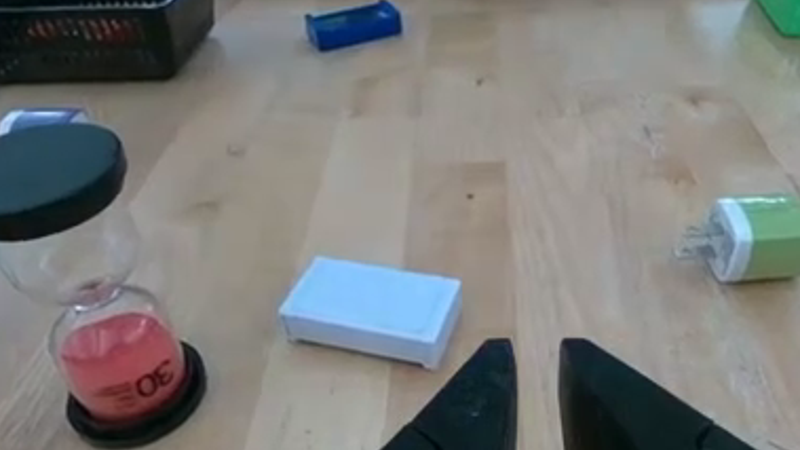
[request] Suppose a light puff of air blows the white block seen at [370, 309] slightly toward the camera's right. Do the white block seen at [370, 309] and the red sand timer seen at [28, 191] end up further apart or closer together?
[reply] Further apart
[request] Was the camera aimed too far left to have the red sand timer seen at [28, 191] centred?
[reply] No
[request] Would a depth camera at this viewpoint give the white block seen at [370, 309] a greater depth reading than the red sand timer seen at [28, 191]?
[reply] Yes
